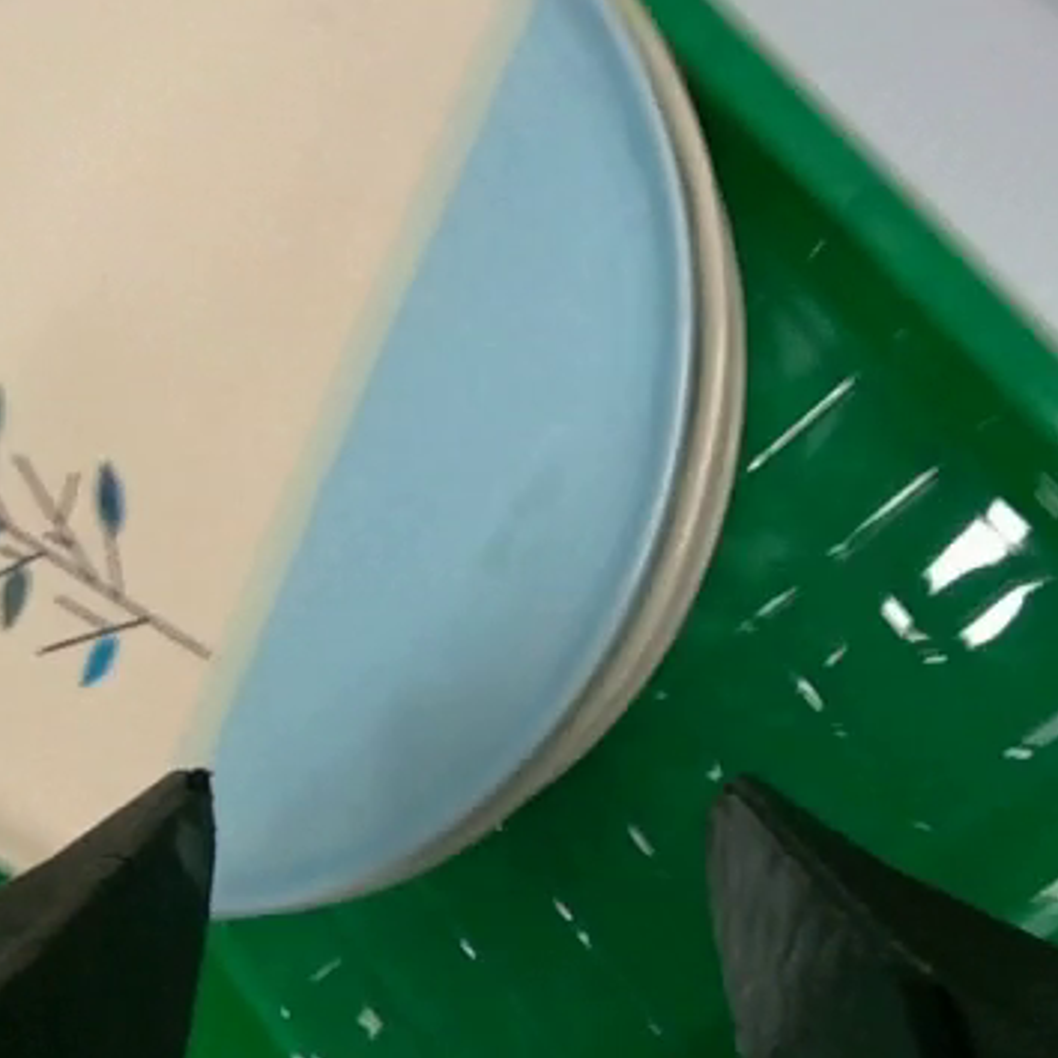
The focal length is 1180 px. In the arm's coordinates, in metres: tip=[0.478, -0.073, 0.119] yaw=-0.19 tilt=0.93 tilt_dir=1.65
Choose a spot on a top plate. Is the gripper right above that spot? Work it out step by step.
Top plate: pixel (237, 285)
Spot straight below the gripper: (654, 740)
Offset right in the picture ≈ -0.078 m
Offset up in the picture ≈ 0.098 m
Picture right, in the arm's axes = (cos(yaw), sin(yaw)) = (cos(-0.19), sin(-0.19)) = (0.982, -0.189)
Picture up, in the arm's axes = (-sin(yaw), cos(yaw)) = (0.189, 0.982)
Move = offset right × picture right + offset up × picture up = -0.078 × (0.982, -0.189) + 0.098 × (0.189, 0.982) = (-0.058, 0.111) m
Goal = tip + move = (0.478, -0.073) + (-0.058, 0.111) = (0.420, 0.038) m
Length of the move = √((-0.058)² + 0.111²) = 0.125 m
Lined up (within 0.02 m)? 0.125 ≥ 0.02, so no
